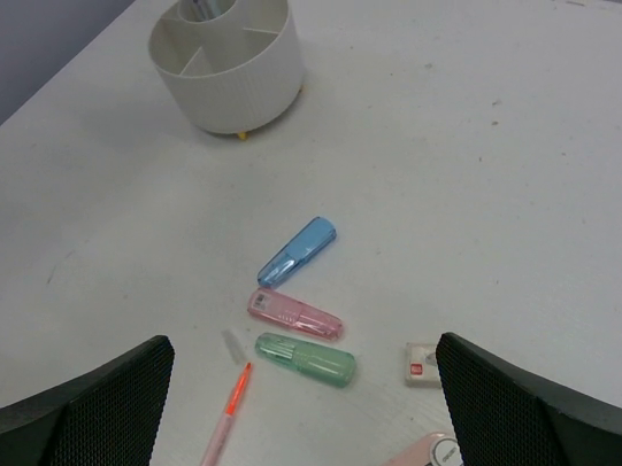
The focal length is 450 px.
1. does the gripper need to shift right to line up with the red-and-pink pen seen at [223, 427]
nope
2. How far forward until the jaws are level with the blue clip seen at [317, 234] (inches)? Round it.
roughly 8 in
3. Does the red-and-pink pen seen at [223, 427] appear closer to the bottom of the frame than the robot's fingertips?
yep
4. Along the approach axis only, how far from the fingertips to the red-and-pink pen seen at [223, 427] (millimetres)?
roughly 60 mm
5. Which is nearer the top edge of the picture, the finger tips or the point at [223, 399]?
the finger tips
